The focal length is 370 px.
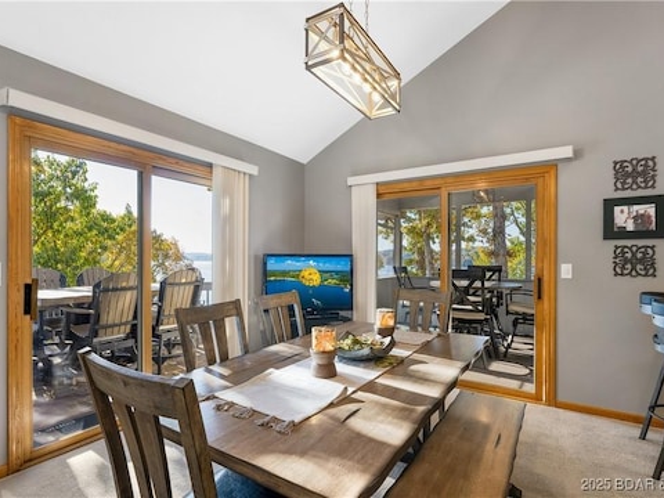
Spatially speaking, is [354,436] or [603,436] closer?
[354,436]

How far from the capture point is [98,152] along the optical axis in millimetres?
2527

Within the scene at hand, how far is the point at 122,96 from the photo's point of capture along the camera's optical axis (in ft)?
8.55

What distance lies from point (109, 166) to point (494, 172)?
10.8 ft

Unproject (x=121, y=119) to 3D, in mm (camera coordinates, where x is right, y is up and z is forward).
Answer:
(-1555, 951, 2594)

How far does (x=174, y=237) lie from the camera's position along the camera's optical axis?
124 inches

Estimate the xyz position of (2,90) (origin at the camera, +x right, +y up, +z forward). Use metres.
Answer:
(-1.88, 0.90, 1.96)

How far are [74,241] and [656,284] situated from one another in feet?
14.2

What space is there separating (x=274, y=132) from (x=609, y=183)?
300cm

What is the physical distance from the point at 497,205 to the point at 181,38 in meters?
3.07

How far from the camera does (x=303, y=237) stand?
463 centimetres

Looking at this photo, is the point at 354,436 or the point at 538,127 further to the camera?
the point at 538,127

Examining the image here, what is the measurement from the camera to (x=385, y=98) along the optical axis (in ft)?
6.67

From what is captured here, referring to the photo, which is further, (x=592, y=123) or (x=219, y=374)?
(x=592, y=123)

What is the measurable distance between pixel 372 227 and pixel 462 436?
8.65 feet

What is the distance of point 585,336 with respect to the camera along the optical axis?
10.6ft

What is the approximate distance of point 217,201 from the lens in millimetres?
3409

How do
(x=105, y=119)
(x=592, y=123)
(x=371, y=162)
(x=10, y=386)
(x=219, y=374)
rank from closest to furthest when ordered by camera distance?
(x=219, y=374) → (x=10, y=386) → (x=105, y=119) → (x=592, y=123) → (x=371, y=162)

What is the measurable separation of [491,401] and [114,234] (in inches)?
110

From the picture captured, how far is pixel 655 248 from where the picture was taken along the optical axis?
3.02 m

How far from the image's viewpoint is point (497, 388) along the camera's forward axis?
360 centimetres

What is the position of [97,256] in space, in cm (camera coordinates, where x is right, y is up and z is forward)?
(-173, -6, 259)

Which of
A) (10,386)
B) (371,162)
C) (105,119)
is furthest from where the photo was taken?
(371,162)
